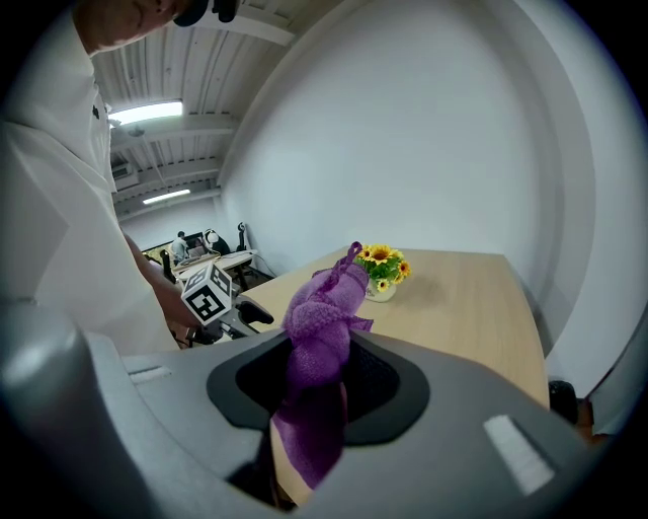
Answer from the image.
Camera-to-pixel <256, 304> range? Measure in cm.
33.8
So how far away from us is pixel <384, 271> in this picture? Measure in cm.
39.2
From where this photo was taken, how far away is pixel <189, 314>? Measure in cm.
22.9
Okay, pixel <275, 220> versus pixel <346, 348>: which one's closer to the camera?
pixel <346, 348>
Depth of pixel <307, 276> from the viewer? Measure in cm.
75.0
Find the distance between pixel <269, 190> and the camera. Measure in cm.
170.4
